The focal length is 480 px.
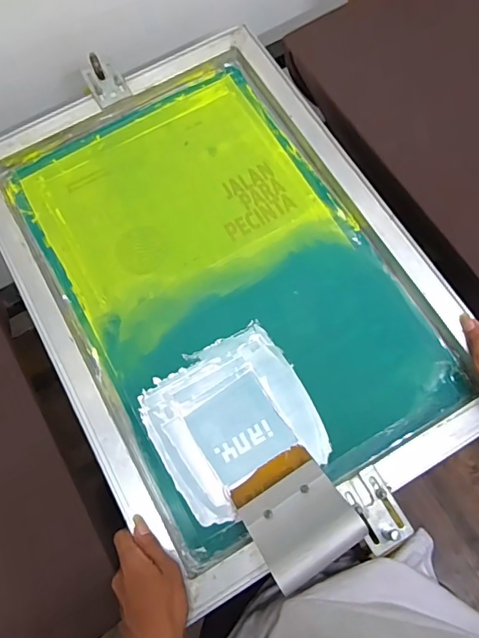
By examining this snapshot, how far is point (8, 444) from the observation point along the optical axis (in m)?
0.59

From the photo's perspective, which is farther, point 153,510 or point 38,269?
point 38,269

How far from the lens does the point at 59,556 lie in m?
0.59

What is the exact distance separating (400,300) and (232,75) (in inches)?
16.82

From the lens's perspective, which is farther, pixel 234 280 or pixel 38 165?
pixel 38 165

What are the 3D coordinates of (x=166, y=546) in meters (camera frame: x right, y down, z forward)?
(-0.078, 0.243, 0.510)

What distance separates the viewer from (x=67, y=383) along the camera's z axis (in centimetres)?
56.9

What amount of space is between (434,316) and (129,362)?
0.38 m

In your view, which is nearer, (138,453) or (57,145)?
(138,453)

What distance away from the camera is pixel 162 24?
0.98 metres

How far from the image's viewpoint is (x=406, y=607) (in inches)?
16.34

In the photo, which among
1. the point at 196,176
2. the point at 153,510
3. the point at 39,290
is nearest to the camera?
the point at 153,510

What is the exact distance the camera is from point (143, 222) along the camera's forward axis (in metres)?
0.67

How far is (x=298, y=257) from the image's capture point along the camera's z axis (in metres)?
0.64

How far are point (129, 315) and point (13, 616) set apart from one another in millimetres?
371

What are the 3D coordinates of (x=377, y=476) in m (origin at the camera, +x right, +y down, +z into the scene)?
(0.152, 0.174, 0.527)

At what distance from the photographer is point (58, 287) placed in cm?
63.6

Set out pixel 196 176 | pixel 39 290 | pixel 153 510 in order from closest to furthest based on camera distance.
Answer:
pixel 153 510
pixel 39 290
pixel 196 176

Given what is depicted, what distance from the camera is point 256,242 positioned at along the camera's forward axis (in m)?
0.65

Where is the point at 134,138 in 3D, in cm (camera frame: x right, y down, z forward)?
(-15.5, -26.7, 70.9)

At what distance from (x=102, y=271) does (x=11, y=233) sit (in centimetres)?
12.7

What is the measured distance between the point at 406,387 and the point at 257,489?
8.57 inches

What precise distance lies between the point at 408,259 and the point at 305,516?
334mm
